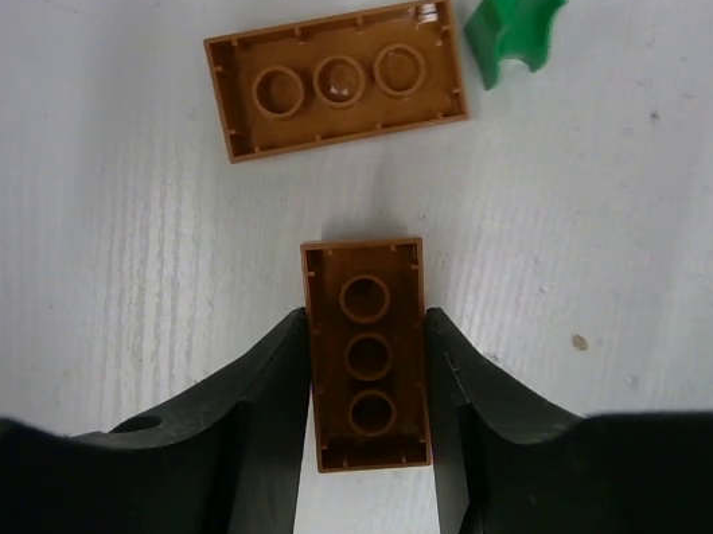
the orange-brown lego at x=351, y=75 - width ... 3.1 centimeters
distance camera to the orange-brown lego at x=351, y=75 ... 14.0 centimeters
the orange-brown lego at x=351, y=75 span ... 6.2 centimeters
